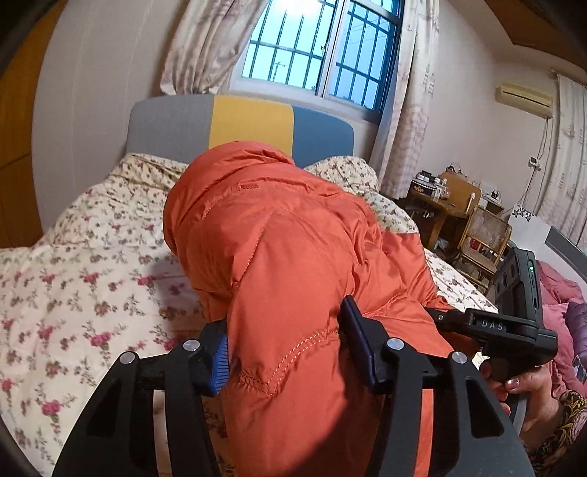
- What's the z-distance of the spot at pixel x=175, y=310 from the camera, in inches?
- About 10.1 in from the camera.
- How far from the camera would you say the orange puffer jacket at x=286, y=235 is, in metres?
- Its depth is about 0.113 m.
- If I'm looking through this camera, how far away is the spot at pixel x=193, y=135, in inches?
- 31.1 in or so.
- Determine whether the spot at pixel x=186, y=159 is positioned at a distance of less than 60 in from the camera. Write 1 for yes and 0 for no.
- 1
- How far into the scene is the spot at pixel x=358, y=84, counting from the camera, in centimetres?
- Its depth is about 135.4 cm.
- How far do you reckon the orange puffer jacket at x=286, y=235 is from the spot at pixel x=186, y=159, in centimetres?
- I'd say 89.0 cm.
